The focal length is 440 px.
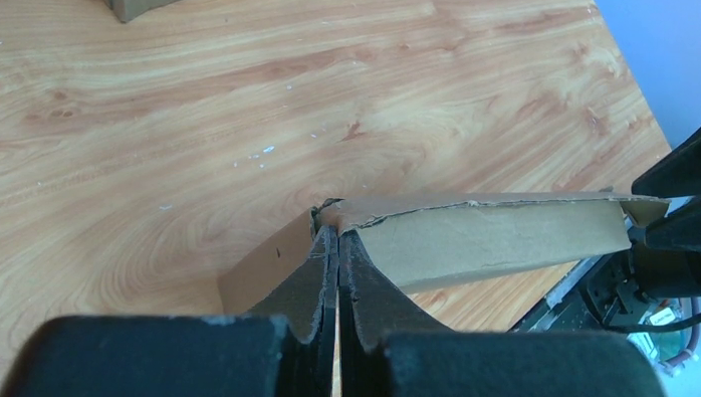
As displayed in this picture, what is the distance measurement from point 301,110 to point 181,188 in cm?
10.7

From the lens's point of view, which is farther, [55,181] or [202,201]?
[202,201]

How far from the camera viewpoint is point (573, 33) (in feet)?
1.857

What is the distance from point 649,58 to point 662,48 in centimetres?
2.0

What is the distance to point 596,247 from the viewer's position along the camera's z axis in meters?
0.237

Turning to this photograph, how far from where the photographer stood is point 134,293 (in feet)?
0.768

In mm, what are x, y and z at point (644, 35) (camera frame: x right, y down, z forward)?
(436, -242, 639)

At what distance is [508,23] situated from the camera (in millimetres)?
493

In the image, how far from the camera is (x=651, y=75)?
65.3cm

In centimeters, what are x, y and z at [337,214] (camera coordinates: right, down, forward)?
(-0.4, 0.5, 15.1)

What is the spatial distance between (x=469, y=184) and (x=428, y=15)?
17.3 cm

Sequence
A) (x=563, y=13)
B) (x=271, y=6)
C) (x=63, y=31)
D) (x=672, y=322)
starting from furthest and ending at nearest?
(x=563, y=13) → (x=672, y=322) → (x=271, y=6) → (x=63, y=31)

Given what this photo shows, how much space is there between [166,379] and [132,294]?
0.761ft

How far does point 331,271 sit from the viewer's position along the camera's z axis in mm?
106

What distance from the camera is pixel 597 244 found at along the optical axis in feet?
0.782

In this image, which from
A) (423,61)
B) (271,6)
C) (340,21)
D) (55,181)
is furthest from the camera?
(423,61)

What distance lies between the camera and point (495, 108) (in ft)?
1.440

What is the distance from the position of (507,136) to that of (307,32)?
0.739ft

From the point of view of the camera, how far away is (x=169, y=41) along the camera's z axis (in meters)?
0.280

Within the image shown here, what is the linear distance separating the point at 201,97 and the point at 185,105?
0.039 feet

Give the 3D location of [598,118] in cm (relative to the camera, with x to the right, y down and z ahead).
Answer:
(30.6, -10.0, 53.7)

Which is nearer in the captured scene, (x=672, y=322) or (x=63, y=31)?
(x=63, y=31)

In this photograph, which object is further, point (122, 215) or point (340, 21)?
point (340, 21)
